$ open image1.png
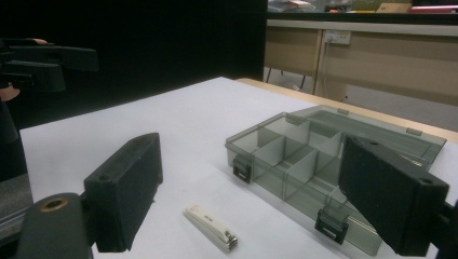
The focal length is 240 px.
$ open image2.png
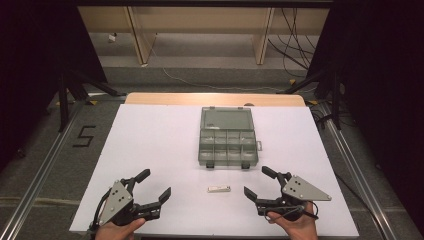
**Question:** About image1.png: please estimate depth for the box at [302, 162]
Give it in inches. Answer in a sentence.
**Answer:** By my estimate, the box at [302, 162] is 10.4 inches from the camera.

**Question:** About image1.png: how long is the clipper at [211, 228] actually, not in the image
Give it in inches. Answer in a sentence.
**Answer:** In real life, the clipper at [211, 228] is about 2.5 inches long.

